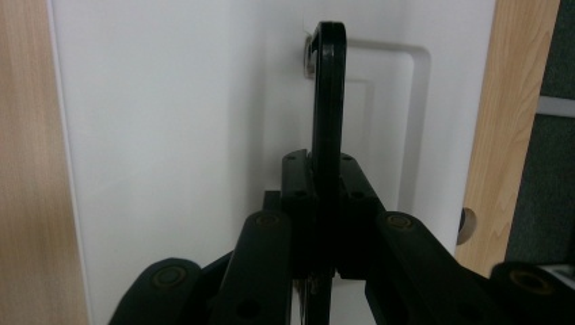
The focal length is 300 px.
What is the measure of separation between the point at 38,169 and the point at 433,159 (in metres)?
0.286

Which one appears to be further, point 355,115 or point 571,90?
point 571,90

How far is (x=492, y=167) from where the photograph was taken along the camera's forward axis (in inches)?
13.94

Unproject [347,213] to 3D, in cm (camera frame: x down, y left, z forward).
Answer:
(1.4, -1.6, 7.8)

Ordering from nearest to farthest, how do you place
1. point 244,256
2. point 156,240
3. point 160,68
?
1. point 244,256
2. point 160,68
3. point 156,240

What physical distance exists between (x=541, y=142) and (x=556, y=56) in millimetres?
331

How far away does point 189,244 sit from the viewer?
167mm

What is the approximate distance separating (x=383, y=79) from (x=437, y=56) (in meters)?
0.033

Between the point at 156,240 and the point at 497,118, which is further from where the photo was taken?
the point at 497,118

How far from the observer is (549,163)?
1.220m

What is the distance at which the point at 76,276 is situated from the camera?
25.1cm

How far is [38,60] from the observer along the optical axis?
21.2 centimetres

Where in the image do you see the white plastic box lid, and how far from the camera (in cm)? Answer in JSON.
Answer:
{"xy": [183, 136], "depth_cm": 14.9}

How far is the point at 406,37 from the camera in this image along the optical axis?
0.524ft

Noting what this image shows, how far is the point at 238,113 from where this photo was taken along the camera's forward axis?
0.151 meters

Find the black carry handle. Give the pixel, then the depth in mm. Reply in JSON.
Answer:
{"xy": [328, 95], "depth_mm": 79}

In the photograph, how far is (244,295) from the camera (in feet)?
0.171

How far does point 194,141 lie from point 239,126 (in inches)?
0.95

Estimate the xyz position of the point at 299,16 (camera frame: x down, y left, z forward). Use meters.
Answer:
(-0.070, -0.006, 0.141)
